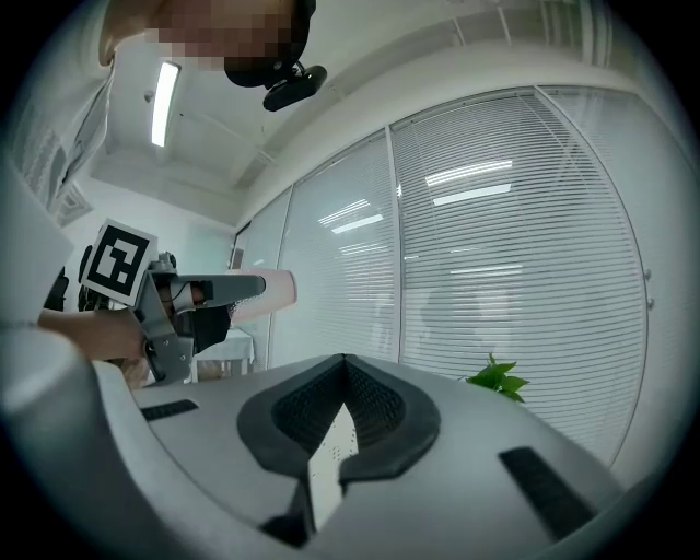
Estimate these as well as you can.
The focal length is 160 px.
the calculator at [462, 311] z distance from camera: no calculator in view
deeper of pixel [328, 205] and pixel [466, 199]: pixel [328, 205]
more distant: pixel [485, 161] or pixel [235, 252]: pixel [235, 252]
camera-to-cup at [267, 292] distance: 8.1 inches
